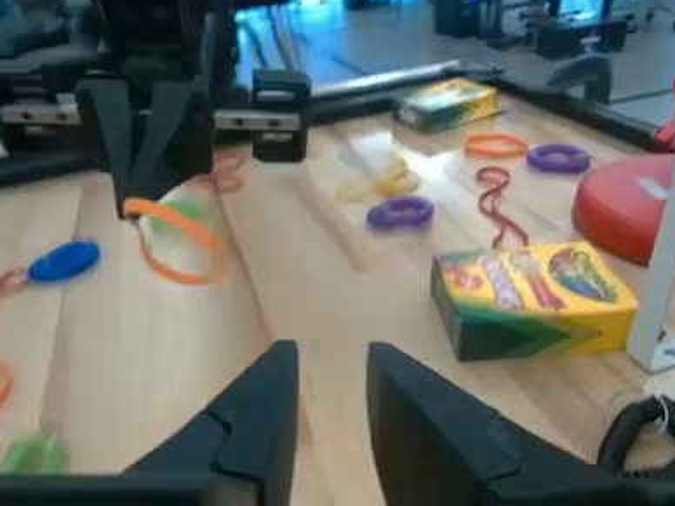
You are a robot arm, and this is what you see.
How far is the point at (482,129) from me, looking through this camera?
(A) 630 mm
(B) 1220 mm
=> A
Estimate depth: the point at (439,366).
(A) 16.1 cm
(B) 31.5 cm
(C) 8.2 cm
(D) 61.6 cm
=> B
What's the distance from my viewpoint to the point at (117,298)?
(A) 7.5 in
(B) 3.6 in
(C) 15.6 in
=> C
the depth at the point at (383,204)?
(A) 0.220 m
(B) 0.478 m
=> B
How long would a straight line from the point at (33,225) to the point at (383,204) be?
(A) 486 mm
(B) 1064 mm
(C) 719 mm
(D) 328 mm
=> D
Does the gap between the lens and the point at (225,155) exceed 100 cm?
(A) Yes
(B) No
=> B
